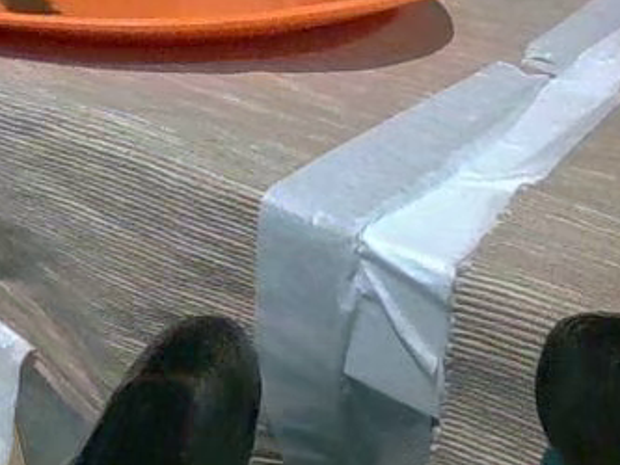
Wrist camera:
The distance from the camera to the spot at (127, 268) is 18 cm.
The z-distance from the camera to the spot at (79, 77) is 21 cm.
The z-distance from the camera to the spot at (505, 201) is 16 cm.
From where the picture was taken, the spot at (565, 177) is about 17 cm away.
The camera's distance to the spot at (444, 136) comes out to 19 cm.
